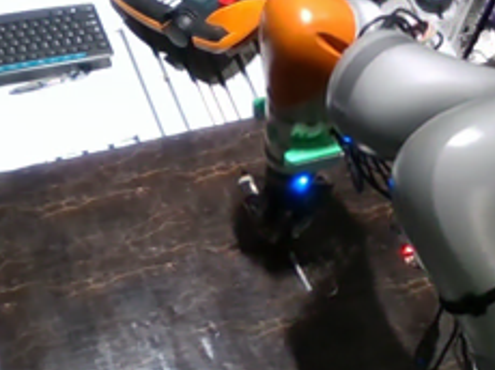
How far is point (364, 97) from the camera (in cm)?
106.7
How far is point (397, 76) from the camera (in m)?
1.05
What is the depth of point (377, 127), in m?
1.06
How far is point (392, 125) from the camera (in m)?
1.06
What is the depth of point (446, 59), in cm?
105.1
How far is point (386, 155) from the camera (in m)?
1.09
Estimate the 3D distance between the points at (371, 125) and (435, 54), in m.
0.10
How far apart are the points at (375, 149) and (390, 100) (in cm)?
6.3
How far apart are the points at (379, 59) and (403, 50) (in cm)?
2.7
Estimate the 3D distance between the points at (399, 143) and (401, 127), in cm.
1.9
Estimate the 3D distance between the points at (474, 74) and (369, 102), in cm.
11.3
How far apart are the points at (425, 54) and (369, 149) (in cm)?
11.8
